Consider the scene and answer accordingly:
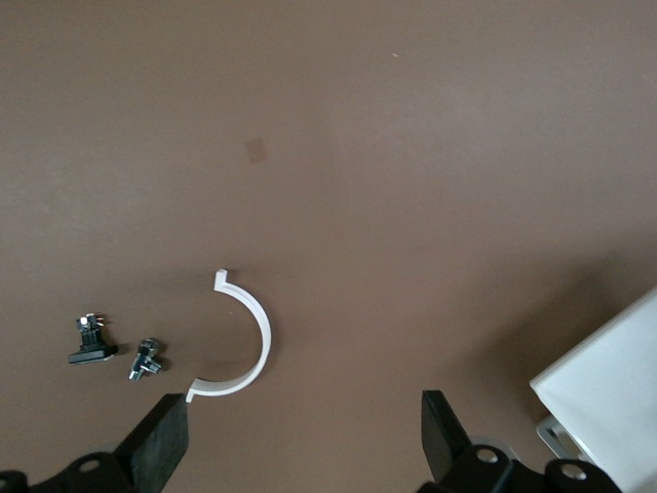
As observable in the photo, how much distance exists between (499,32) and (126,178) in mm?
517

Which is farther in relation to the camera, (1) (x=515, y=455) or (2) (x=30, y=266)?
(1) (x=515, y=455)

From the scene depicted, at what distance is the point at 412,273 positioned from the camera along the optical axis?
1.793 feet

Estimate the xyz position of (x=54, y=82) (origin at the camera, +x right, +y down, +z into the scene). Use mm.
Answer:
(-355, -216, 506)

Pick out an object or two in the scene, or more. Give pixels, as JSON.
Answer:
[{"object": "white half-ring", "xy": [267, 338]}]

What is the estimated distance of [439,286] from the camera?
1.801ft

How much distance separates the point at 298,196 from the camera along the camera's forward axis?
53.0cm

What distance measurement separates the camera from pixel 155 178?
0.525 metres

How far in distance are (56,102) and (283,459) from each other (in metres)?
0.583

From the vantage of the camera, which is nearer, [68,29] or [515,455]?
[68,29]

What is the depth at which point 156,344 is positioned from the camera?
0.559m

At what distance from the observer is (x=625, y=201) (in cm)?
53.1

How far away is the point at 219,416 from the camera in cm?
57.9

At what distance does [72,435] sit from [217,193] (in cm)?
42.2

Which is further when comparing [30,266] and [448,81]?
[30,266]

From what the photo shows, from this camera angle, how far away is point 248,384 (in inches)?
22.48

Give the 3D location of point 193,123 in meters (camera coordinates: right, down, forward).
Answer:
(-0.180, -0.165, 0.515)

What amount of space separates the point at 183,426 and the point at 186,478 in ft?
1.803
